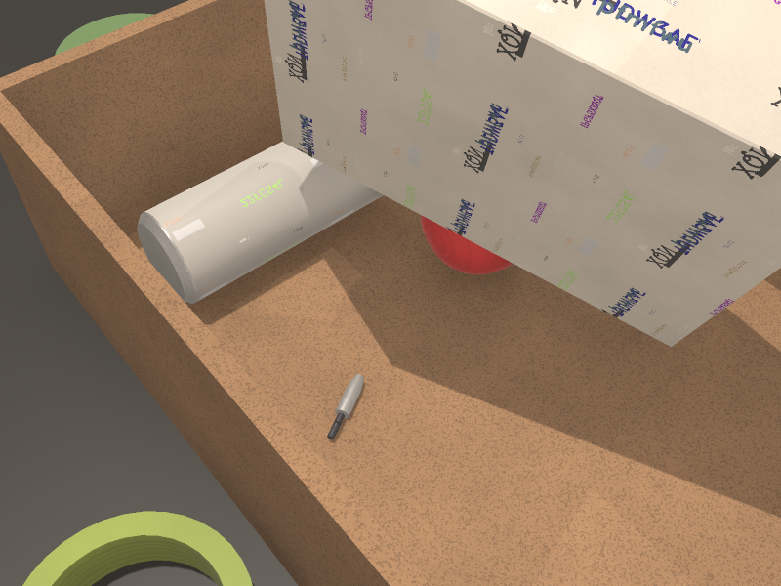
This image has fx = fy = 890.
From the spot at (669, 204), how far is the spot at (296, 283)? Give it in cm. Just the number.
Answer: 22.6
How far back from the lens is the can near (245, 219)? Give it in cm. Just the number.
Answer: 45.3
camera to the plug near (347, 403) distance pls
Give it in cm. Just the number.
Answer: 42.5
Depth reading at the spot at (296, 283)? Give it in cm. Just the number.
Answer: 48.4
